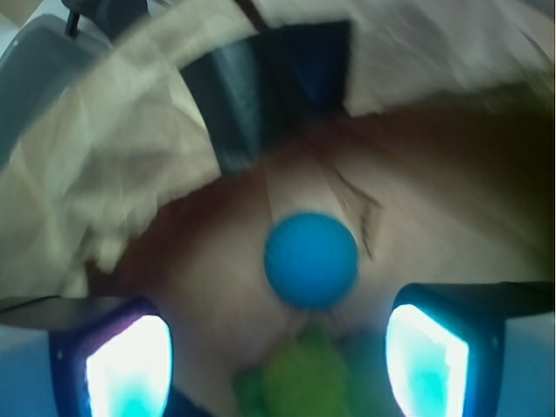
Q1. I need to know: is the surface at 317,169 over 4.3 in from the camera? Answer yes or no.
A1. yes

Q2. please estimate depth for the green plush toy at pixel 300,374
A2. 4.5 in

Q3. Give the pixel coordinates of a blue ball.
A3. 312,259

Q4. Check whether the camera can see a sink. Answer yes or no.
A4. no

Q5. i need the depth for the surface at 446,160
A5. 5.4 in

